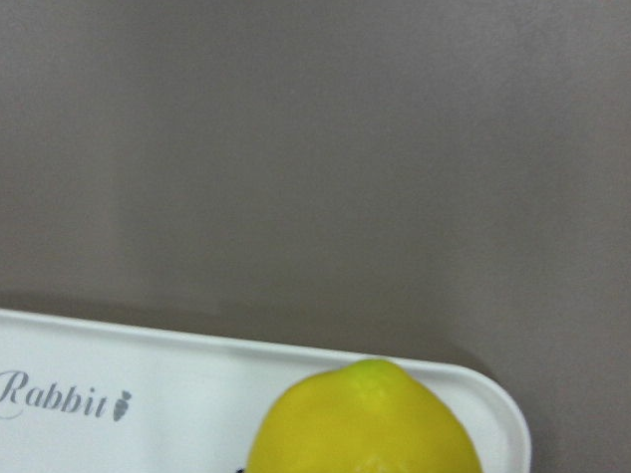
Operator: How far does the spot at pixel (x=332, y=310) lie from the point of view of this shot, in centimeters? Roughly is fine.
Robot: About 22 centimeters.
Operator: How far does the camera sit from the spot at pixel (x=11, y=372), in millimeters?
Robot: About 248 millimeters.
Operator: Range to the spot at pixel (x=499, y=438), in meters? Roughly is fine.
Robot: About 0.21 meters.
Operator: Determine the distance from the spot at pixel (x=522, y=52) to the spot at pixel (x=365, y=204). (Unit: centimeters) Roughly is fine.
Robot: About 10 centimeters.
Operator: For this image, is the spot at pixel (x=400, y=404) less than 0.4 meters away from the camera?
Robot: Yes.
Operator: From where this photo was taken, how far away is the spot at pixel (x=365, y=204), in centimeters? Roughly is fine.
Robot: About 22 centimeters.
